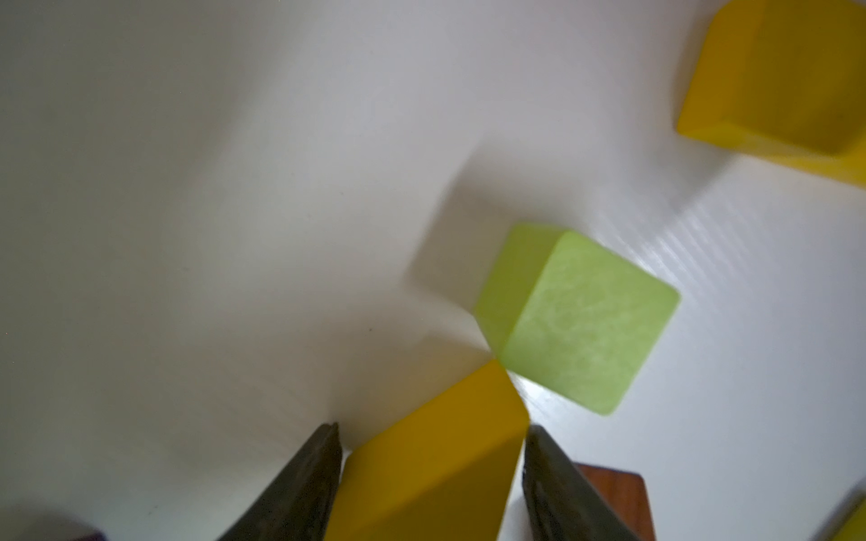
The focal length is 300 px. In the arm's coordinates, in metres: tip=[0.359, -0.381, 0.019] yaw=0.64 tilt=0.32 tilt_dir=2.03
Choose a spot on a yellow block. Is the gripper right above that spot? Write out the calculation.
Yellow block: at (774, 104)
Spot straight below the gripper: (432, 436)
Offset right in the image ~ 0.072 m
Offset up in the image ~ 0.087 m
Image right, in the arm's axes = (cos(yaw), sin(yaw)) = (cos(0.64), sin(0.64)) = (0.802, 0.597)
Image up, in the arm's axes = (-sin(yaw), cos(yaw)) = (-0.597, 0.802)
Move = offset right * image right + offset up * image up = 0.072 * (0.802, 0.597) + 0.087 * (-0.597, 0.802) = (0.006, 0.113) m
Target = tip + move = (0.359, -0.381) + (0.006, 0.113) = (0.365, -0.268) m
Length of the move = sqrt(0.006**2 + 0.113**2) = 0.113 m
Lined up (within 0.02 m)? 0.113 >= 0.02, so no
